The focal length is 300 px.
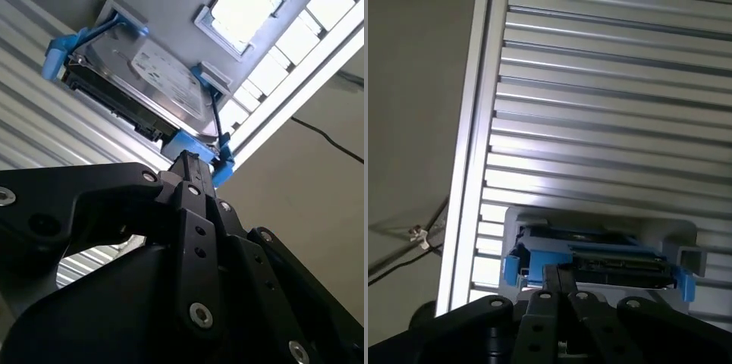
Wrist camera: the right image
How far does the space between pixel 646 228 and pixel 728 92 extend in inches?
7.25

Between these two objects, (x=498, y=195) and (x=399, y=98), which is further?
(x=399, y=98)

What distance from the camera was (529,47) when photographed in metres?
0.347

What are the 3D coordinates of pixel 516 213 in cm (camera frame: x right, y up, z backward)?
(-3.8, -3.6, -34.2)

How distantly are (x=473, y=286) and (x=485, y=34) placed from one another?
294mm

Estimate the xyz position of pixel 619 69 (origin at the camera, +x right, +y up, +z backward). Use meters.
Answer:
(0.080, 0.128, -0.350)

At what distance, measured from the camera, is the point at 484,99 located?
0.346 m

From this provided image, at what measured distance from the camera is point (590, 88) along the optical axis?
1.147 ft

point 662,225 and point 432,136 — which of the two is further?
point 432,136

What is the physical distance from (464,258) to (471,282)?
30mm

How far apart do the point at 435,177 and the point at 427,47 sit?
1.659ft

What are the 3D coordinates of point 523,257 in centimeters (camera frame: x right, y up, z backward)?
(-1.7, -4.9, -19.3)

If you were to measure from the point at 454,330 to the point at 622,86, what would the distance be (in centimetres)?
32.3

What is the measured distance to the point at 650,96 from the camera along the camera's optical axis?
35.2 cm

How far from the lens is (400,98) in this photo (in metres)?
1.138

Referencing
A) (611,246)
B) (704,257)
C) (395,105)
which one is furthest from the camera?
(395,105)

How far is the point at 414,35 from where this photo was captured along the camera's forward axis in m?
1.140

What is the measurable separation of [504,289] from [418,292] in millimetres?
983

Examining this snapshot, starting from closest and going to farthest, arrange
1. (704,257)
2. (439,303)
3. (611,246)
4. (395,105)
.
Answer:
(611,246) < (704,257) < (439,303) < (395,105)

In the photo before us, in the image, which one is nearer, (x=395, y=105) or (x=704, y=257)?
(x=704, y=257)

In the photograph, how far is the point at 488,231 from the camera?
1.129 ft

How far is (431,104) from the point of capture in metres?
1.140

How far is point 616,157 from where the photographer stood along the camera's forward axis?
35.2 cm
